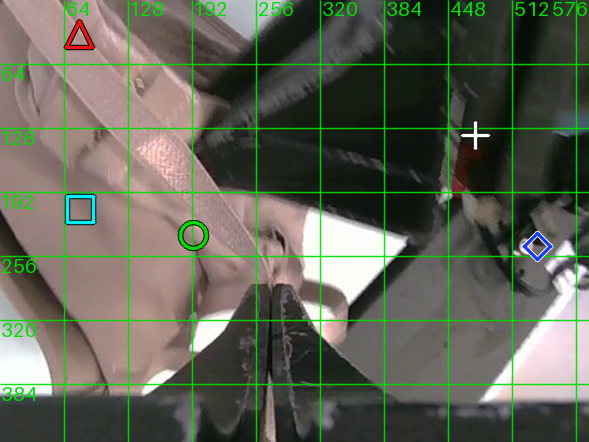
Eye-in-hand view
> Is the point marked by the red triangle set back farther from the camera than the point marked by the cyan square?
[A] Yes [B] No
[B] No
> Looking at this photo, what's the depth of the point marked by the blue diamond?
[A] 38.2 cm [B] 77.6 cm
[A] 38.2 cm
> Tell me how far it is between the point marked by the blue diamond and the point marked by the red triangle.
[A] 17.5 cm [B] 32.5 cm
[B] 32.5 cm
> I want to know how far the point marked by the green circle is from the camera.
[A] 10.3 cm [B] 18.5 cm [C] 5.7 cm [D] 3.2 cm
[B] 18.5 cm
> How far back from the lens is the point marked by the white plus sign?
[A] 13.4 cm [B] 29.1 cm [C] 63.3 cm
[A] 13.4 cm
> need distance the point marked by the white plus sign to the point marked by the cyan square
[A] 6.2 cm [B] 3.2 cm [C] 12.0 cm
[C] 12.0 cm
